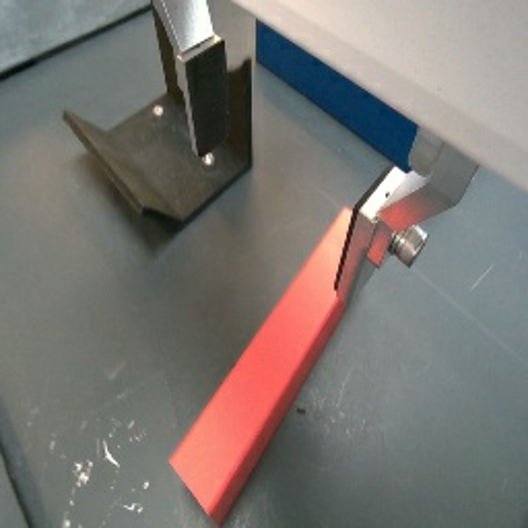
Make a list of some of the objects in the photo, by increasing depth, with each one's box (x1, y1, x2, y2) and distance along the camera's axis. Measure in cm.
red rectangular block: [169, 208, 351, 524]; 14.2 cm
black metal bracket: [64, 12, 252, 223]; 28.2 cm

